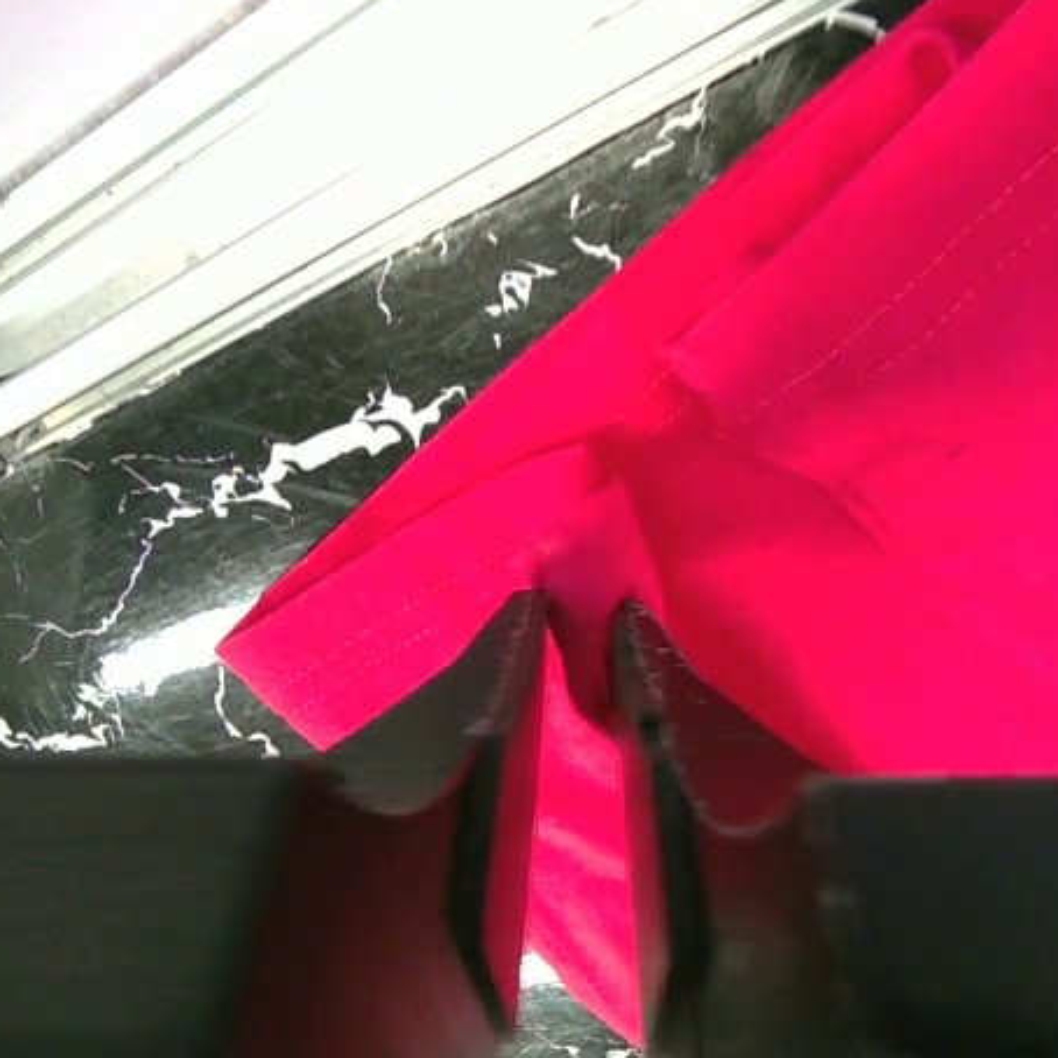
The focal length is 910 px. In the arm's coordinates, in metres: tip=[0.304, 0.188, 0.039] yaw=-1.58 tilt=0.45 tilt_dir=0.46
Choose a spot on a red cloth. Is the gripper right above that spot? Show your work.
Red cloth: at (942, 427)
Going straight down, the gripper lands at: (584, 613)
Error right in the picture ≈ 0.053 m
Error up in the picture ≈ 0.033 m
Picture right, in the arm's axes = (cos(yaw), sin(yaw)) = (cos(-1.58), sin(-1.58)) = (-0.009, -1.000)
Picture up, in the arm's axes = (-sin(yaw), cos(yaw)) = (1.000, -0.009)
Move = error right × picture right + error up × picture up = 0.053 × (-0.009, -1.000) + 0.033 × (1.000, -0.009) = (0.033, -0.053) m
Goal = tip + move = (0.304, 0.188) + (0.033, -0.053) = (0.337, 0.135) m
Distance to move = √(0.033² + (-0.053)²) = 0.062 m
Lined up (within 0.02 m)? 0.062 ≥ 0.02, so no
